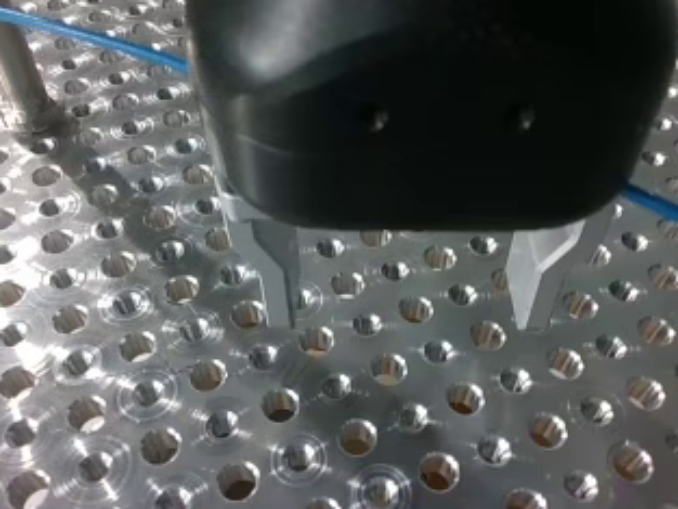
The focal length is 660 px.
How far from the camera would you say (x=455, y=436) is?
0.502 feet

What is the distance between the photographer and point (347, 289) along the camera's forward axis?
181 mm

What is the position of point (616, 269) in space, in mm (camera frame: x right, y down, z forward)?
(79, 4, 186)

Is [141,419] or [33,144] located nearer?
[141,419]

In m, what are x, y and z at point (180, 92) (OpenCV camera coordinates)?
(-0.055, -0.057, 0.234)

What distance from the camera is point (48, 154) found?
21.3cm

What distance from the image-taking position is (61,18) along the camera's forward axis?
26.3 centimetres

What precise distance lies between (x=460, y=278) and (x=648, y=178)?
77 mm

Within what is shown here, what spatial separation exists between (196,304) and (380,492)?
70 mm

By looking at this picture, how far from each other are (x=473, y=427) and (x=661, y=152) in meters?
0.124

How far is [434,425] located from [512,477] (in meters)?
0.021

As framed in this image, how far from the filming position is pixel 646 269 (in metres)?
0.186

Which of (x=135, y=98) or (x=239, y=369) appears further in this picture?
(x=135, y=98)

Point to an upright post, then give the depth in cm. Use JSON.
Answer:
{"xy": [9, 61], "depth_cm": 20.1}

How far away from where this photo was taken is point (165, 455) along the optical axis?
5.94 inches

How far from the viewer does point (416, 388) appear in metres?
0.161

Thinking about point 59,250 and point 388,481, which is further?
point 59,250

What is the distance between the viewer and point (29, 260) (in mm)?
186
